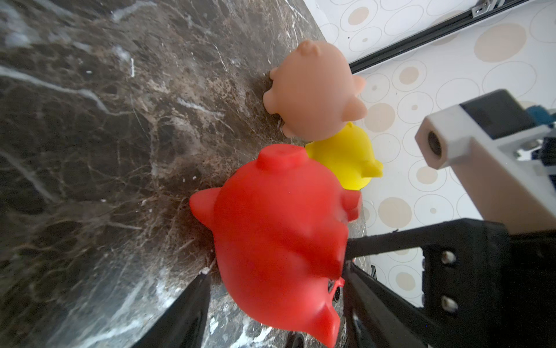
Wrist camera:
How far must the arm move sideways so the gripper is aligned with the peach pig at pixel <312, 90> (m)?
right by 0.043
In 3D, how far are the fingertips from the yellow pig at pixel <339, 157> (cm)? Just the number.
24.3
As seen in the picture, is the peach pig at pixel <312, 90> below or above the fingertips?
above
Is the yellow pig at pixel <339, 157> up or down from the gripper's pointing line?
down
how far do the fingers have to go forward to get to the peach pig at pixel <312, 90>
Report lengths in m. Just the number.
0.174
